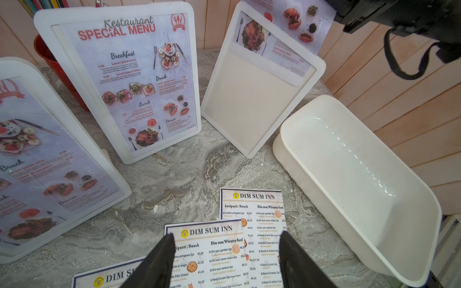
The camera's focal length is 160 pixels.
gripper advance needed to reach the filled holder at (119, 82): 17 centimetres
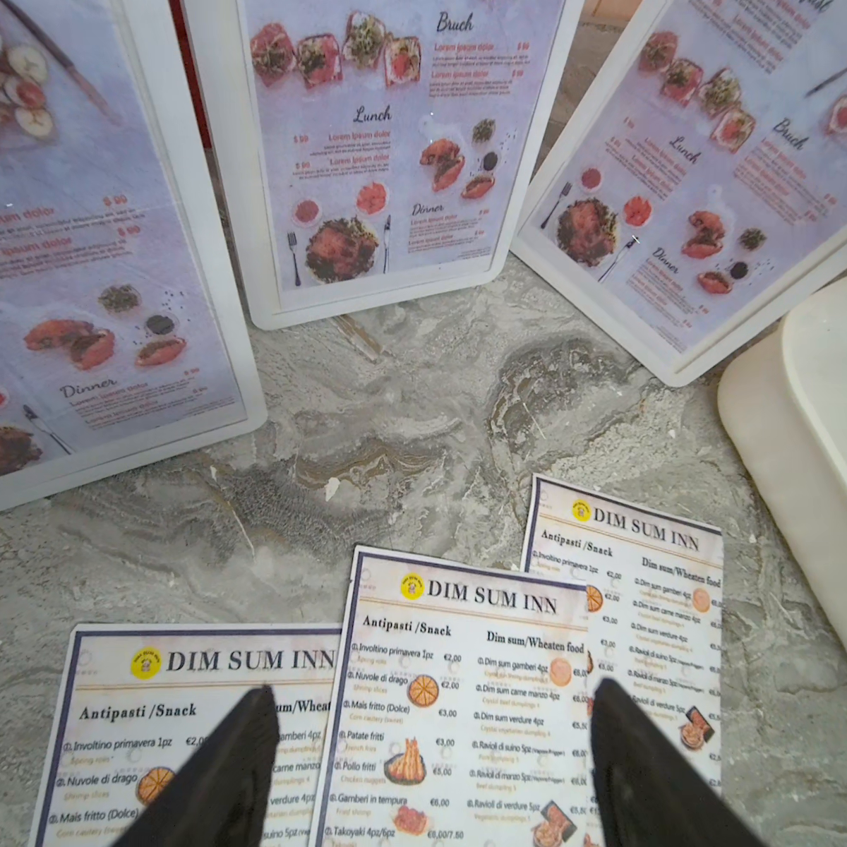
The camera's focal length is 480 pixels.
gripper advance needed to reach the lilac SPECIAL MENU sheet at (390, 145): 19 centimetres
